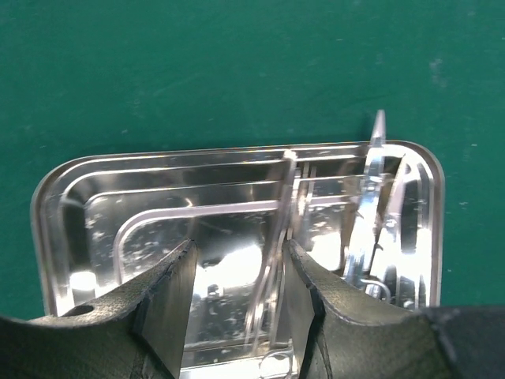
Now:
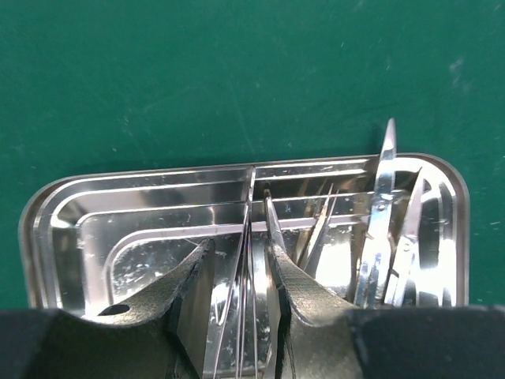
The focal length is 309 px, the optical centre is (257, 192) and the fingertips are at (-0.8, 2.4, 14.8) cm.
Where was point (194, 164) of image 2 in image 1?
[202, 147]
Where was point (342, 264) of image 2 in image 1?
[335, 241]
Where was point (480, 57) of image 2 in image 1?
[456, 57]
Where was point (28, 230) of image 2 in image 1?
[39, 210]
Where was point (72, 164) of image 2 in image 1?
[82, 145]
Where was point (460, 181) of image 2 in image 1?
[437, 166]
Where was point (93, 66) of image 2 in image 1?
[104, 49]
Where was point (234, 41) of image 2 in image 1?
[242, 31]
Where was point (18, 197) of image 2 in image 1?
[27, 177]
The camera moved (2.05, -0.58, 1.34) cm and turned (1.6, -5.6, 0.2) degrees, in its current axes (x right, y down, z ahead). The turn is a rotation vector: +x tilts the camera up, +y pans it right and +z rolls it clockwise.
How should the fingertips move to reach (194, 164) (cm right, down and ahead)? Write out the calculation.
Same point in image 1: (202, 147)
Lens distortion: small
With the camera's turn undone = (202, 147) rotated by (-1.6, 5.6, -0.2) degrees = (233, 156)
Disparity in x = 233 - 194 = 39 px
Pixels from centre = 233 - 257 = -24 px
Depth = (focal length · move right - pixels from centre · move ahead) / disparity = (309 · 2.05 - (-24) · 1.34) / 39 = (633.45 - (-32.16)) / 39 = 665.61 / 39 = 17.1 cm
Right of the camera = (x - centre x) · depth / focal length = (194 - 257) · 17.1 / 309 = -3.5 cm
Down from the camera = (y - centre y) · depth / focal length = (164 - 192) · 17.1 / 309 = -1.5 cm
Offset = (right, down, depth) - fingertips = (-3.5, -1.5, 17.1) - (-0.8, 2.4, 14.8) = (-2.7, -3.9, 2.3) cm
Is that point where the fingertips would close? no
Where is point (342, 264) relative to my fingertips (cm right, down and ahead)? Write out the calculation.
Same point in image 1: (335, 241)
Lens distortion: small
With the camera's turn undone = (335, 241) rotated by (-1.6, 5.6, -0.2) degrees = (369, 251)
Disparity in x = 369 - 342 = 27 px
Pixels from centre = 369 - 257 = 112 px
Depth = (focal length · move right - pixels from centre · move ahead) / disparity = (309 · 2.05 - 112 · 1.34) / 27 = (633.45 - 150.08) / 27 = 483.37 / 27 = 17.9 cm
Right of the camera = (x - centre x) · depth / focal length = (342 - 257) · 17.9 / 309 = 4.9 cm
Down from the camera = (y - centre y) · depth / focal length = (264 - 192) · 17.9 / 309 = 4.2 cm
Offset = (right, down, depth) - fingertips = (4.9, 4.2, 17.9) - (-0.8, 2.4, 14.8) = (5.7, 1.8, 3.1) cm
Is that point where the fingertips would close? no
